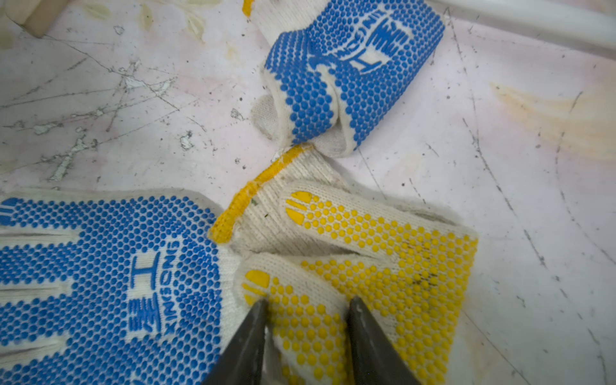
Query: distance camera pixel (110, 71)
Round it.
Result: Its depth is about 16 centimeters.
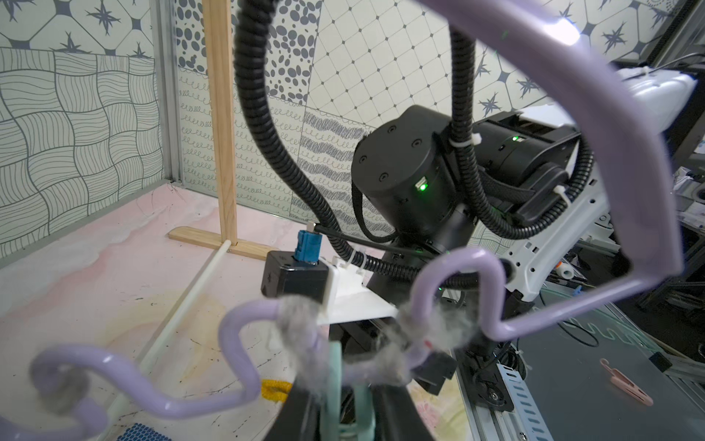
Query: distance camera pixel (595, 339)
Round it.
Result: Its depth is about 56 centimeters.
